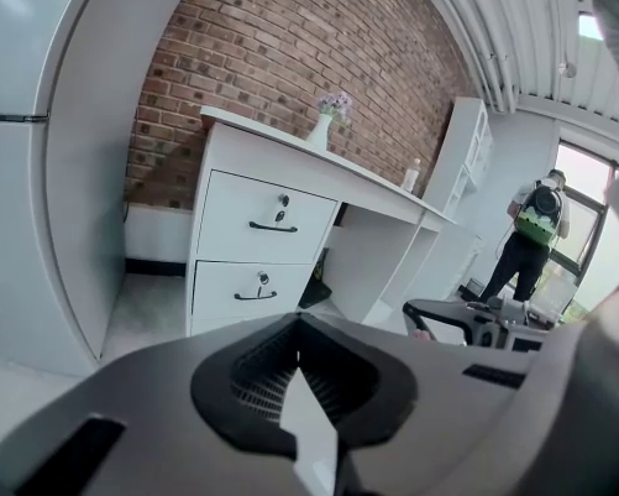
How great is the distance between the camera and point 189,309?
39.9 cm

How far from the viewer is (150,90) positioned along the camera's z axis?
418mm

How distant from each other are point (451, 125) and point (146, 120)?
2.25 meters

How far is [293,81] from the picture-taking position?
665mm

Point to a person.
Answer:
(536, 223)

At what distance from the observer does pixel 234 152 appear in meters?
0.28

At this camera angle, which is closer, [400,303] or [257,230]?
[257,230]

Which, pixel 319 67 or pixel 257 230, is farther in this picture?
pixel 319 67

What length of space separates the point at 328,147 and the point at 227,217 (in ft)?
2.72

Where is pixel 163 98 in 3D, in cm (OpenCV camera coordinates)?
(-56.4, -56.4, 46.3)

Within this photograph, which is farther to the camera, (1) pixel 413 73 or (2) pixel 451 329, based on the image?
(2) pixel 451 329

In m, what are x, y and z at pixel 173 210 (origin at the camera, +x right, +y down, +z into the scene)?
(-0.606, -0.153, 0.704)

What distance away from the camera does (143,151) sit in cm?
53.0

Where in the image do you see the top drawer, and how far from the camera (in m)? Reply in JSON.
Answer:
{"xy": [267, 223], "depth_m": 0.388}

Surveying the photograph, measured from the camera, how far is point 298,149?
0.31 metres

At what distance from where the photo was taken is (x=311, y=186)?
15.48 inches

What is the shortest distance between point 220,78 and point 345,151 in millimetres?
763

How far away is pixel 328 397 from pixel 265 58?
3.344ft

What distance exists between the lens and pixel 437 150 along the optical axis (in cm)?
150.1
